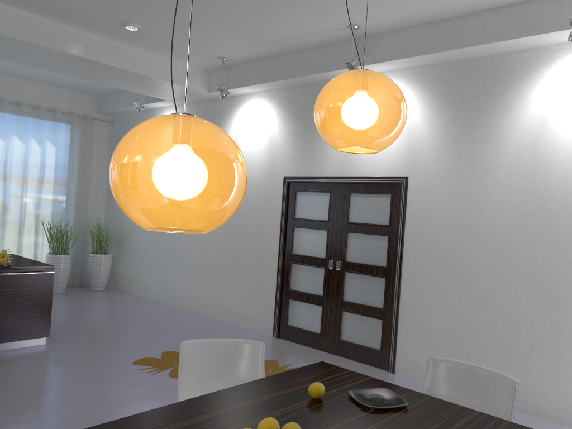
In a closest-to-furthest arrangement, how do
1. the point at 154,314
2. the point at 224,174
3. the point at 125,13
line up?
the point at 224,174 → the point at 125,13 → the point at 154,314

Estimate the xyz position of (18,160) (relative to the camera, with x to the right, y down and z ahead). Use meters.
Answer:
(-4.41, -0.90, 8.17)

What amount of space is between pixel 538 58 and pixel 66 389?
4.95m

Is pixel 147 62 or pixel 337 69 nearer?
pixel 337 69

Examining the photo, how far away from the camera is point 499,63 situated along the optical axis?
15.0 feet

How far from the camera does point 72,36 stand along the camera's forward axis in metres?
5.53

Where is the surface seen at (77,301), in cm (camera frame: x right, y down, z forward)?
(-325, 135, 771)

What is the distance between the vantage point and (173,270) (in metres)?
7.85

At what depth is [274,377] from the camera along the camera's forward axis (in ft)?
8.01

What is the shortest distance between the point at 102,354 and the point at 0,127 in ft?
15.8

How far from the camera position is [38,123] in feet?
27.5

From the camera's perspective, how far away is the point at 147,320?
22.1 ft

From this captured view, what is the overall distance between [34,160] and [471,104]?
7.02 m

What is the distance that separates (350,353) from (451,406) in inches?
135

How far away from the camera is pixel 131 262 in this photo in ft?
28.5

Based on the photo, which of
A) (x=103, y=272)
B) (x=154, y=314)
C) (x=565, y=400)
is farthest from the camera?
(x=103, y=272)

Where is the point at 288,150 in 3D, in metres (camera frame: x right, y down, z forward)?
(0.03, -0.81, 6.30)

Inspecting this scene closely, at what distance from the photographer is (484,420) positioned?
82.0 inches

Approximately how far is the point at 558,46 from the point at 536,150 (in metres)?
0.90

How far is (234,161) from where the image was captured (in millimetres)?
1242

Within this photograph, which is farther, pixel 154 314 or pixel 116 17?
pixel 154 314

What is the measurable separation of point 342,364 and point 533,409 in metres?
1.87

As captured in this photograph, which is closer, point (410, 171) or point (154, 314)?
point (410, 171)
